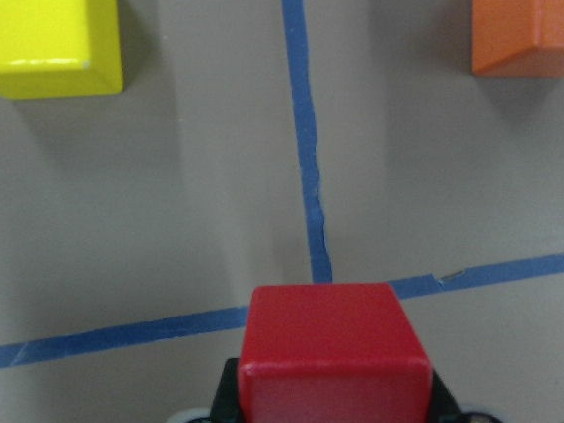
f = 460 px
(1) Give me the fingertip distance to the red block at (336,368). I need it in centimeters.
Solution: Approximately 4.6 centimeters.
